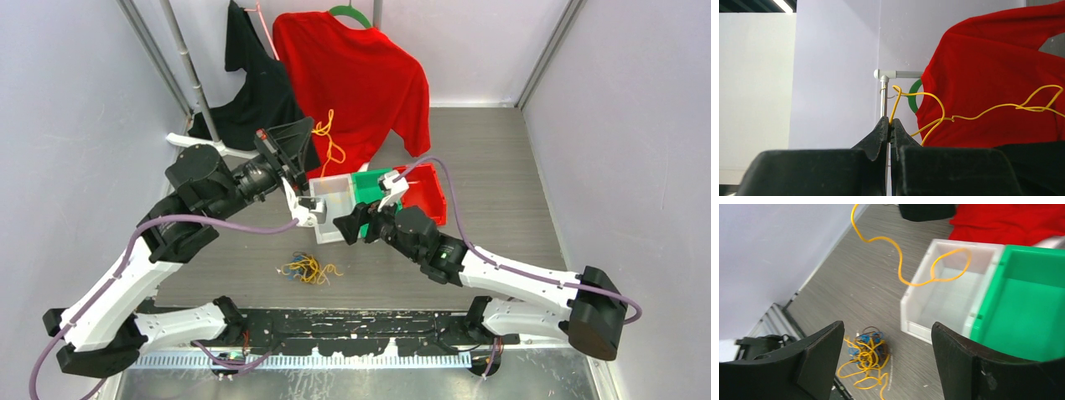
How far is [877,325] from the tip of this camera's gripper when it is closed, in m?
0.26

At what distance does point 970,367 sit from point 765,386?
0.262 feet

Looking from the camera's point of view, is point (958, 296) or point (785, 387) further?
point (958, 296)

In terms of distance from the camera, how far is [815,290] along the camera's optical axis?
1.869ft

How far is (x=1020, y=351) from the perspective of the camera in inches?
10.44

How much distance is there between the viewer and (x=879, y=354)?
1.064 feet

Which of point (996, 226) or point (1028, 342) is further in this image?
point (996, 226)

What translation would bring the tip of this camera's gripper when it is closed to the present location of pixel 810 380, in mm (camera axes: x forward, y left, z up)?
(-61, 37, -20)

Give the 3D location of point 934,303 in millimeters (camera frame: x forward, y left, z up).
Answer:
(363, -92, 2)

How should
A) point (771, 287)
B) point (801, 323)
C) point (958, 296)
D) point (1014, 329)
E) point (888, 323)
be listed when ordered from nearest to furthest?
point (1014, 329) < point (958, 296) < point (888, 323) < point (801, 323) < point (771, 287)

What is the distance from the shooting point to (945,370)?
0.11 meters

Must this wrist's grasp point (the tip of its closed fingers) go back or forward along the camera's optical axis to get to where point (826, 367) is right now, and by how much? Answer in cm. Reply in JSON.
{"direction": "back", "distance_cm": 3.8}

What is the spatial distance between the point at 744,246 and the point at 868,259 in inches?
14.92

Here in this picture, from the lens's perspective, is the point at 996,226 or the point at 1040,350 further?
the point at 996,226

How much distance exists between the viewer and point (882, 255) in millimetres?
495

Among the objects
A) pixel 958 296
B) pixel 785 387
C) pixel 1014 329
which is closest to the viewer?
pixel 785 387

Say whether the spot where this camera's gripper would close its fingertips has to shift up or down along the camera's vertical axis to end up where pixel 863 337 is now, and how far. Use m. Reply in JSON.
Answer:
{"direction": "down", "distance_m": 0.046}

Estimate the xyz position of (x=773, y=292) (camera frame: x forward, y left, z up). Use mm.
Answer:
(634, 422, 41)

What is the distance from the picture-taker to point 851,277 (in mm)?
515

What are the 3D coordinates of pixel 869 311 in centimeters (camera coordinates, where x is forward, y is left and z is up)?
(43.1, 4.9, -1.9)

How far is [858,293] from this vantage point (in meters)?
0.47

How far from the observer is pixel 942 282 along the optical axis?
0.37m

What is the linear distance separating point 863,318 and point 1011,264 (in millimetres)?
315

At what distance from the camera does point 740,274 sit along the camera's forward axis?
54.6 centimetres

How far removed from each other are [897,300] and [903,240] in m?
0.18

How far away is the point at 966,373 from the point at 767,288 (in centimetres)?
71.4

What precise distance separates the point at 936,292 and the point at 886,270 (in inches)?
6.08
